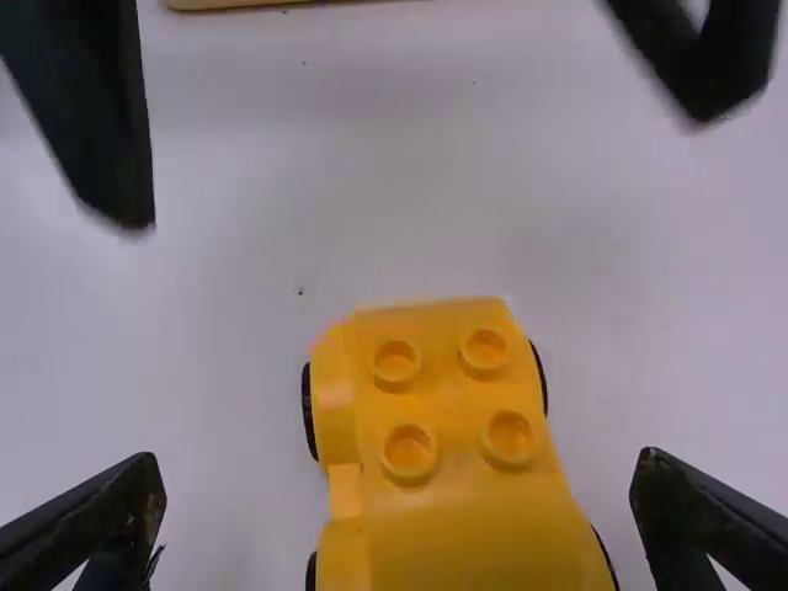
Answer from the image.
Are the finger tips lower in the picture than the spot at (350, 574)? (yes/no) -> No.
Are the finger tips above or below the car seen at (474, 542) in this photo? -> Above.
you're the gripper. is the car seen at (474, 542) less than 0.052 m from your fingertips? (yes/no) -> Yes.
